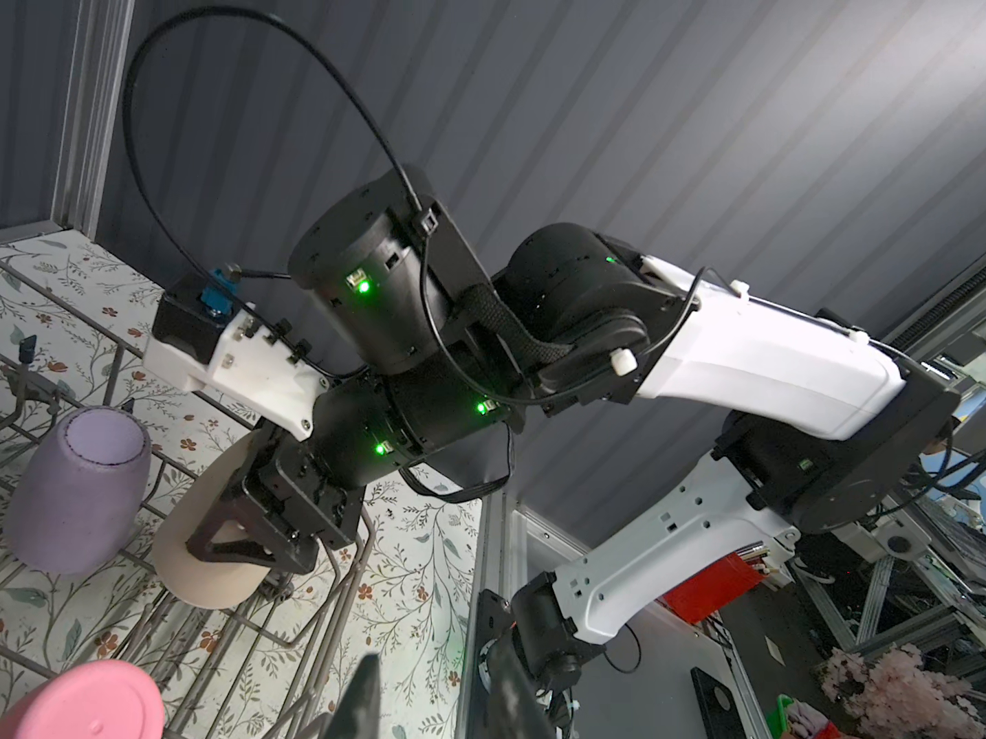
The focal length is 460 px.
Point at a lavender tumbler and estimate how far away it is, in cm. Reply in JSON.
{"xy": [74, 505], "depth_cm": 29.8}
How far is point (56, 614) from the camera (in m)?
0.35
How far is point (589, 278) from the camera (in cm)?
21.4
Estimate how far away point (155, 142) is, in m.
0.62
